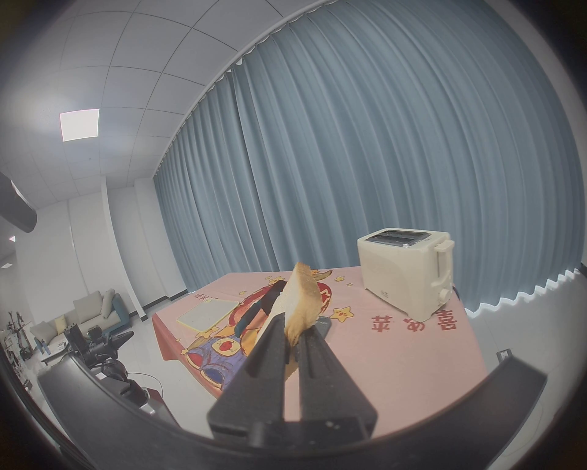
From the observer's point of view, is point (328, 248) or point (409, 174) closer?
point (409, 174)

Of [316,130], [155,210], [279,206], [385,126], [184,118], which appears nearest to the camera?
[385,126]

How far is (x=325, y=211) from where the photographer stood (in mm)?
1129

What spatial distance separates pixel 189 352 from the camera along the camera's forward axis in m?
0.327

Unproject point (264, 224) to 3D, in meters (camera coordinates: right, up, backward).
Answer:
(-0.265, 0.100, -1.420)

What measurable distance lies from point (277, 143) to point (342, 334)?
1.330 metres

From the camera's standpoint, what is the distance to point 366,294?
0.413 metres

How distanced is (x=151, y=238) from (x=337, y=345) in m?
4.151

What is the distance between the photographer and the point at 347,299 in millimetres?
423

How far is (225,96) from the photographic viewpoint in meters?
1.304

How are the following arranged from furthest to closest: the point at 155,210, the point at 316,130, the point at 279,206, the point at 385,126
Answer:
the point at 155,210 → the point at 279,206 → the point at 316,130 → the point at 385,126

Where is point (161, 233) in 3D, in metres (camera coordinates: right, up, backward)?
(-2.996, 0.036, -2.966)

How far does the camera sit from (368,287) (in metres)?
0.411

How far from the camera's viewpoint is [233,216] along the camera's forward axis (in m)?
1.635

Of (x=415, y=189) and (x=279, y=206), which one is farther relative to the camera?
(x=279, y=206)

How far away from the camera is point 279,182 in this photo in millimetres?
1241

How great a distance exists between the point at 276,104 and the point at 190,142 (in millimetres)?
1504

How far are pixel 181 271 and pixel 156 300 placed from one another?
3.206 feet

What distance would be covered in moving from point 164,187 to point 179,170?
0.863 metres

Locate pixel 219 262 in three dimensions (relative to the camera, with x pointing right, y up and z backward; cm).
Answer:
(-101.4, -37.2, -204.2)

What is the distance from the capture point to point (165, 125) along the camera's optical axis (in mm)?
1646

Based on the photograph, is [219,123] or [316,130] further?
[219,123]

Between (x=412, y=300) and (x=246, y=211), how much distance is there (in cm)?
146.9
